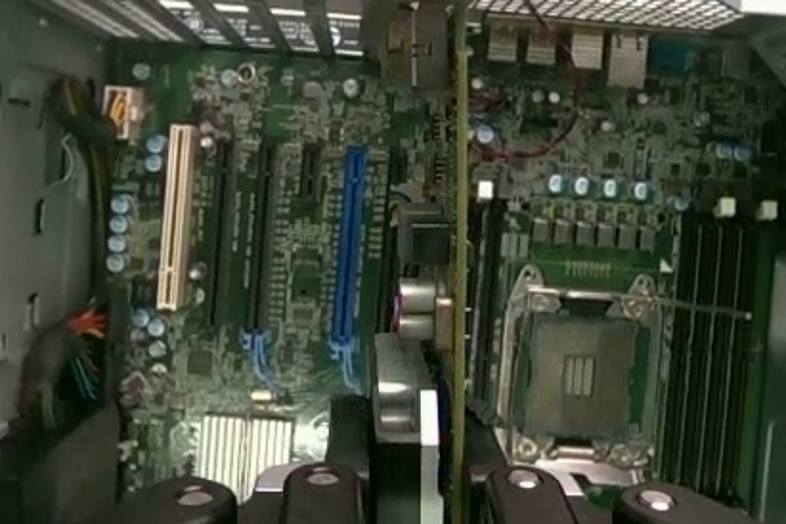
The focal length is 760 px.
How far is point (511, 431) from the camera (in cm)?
36.1
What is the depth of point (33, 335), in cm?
30.4
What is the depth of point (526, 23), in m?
0.339
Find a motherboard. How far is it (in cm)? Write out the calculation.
Location: (283, 226)
Endpoints: (105, 262), (748, 257)
Size in pixels = sqrt((748 - 105)^2 + (262 - 257)^2) = 643 px
Actual size: about 30.7 cm
Distance from the camera = focal length * actual size / size in pixels = 760 * 30.7 / 643 = 36.3 cm
